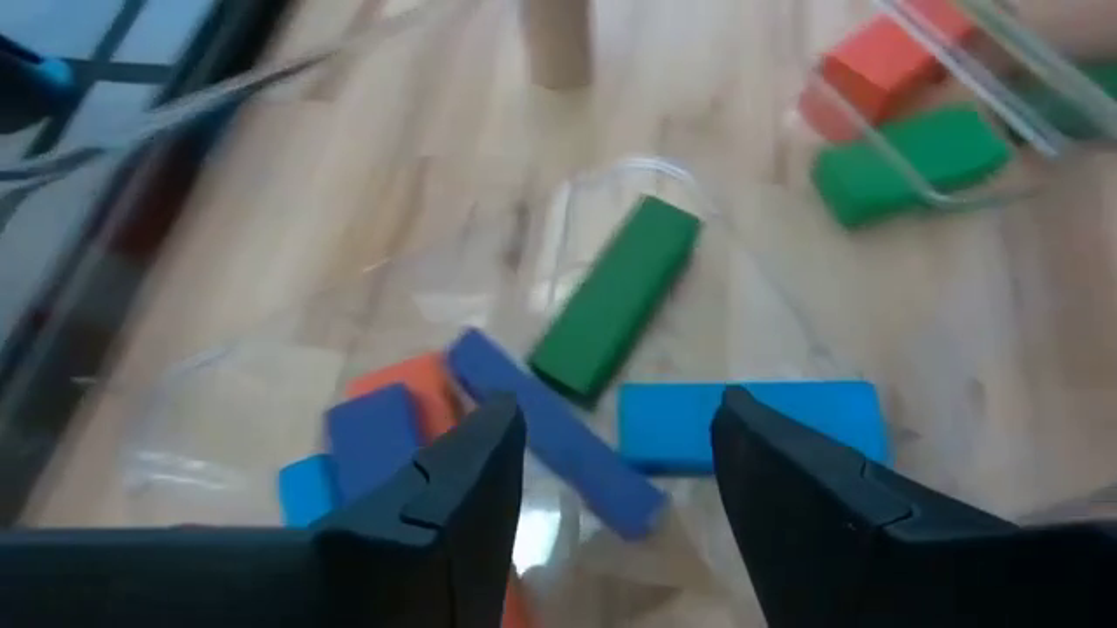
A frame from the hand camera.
The breadth of the green bar at pixel <587, 342> is about 25 millimeters.
